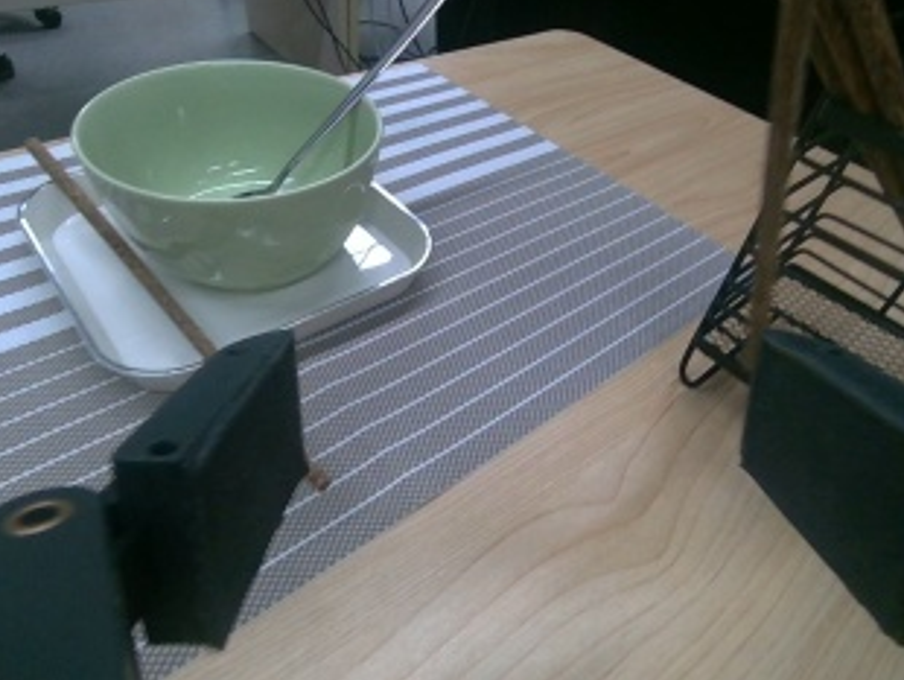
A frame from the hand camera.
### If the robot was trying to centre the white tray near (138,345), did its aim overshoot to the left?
No

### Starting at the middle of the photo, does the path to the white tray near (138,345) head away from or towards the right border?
Away from

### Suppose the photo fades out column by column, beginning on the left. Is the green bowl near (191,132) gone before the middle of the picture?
Yes

